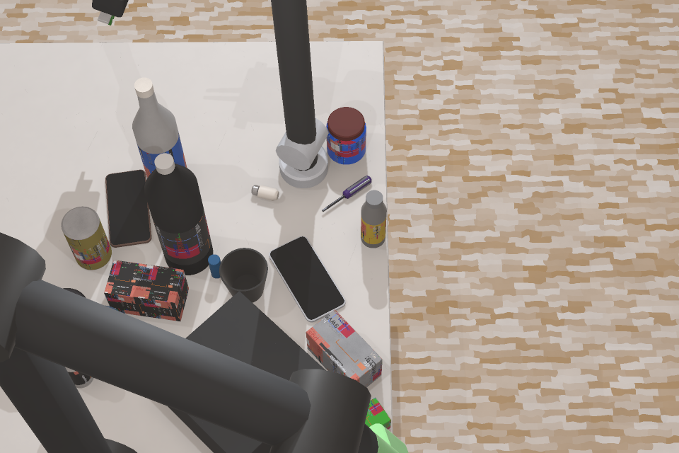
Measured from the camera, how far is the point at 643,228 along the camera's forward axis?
2.86 metres

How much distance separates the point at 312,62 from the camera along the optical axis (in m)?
2.25

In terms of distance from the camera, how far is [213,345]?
1.86 meters

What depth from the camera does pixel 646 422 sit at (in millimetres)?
2610

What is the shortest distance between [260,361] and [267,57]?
2.291 feet

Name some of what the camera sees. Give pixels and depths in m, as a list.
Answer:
- phone [127, 209]: 2.082 m
- cylinder [214, 265]: 1.975 m

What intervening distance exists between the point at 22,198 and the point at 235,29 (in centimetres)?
123.1

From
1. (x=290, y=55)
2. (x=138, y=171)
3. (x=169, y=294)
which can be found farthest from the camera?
(x=138, y=171)

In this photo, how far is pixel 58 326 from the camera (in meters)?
1.14

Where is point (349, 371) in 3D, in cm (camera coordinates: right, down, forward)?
(1.7, 23.8, 185.2)

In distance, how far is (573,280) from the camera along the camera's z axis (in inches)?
109.86

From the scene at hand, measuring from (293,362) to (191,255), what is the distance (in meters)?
0.28

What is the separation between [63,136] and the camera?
7.125 ft

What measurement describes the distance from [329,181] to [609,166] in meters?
1.11

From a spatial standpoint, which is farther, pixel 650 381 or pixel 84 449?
pixel 650 381

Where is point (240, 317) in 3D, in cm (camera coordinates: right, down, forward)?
(-16.6, 15.2, 188.0)

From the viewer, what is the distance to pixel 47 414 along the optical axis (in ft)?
4.48

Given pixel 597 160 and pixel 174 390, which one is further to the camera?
pixel 597 160
